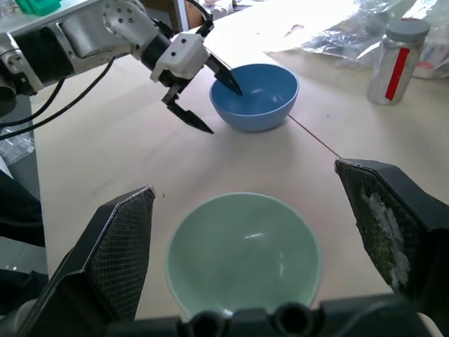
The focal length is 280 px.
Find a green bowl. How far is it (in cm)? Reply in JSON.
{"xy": [242, 253], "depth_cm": 27.5}
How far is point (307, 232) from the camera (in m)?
0.25
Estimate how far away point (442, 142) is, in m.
0.37
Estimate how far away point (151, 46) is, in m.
0.32
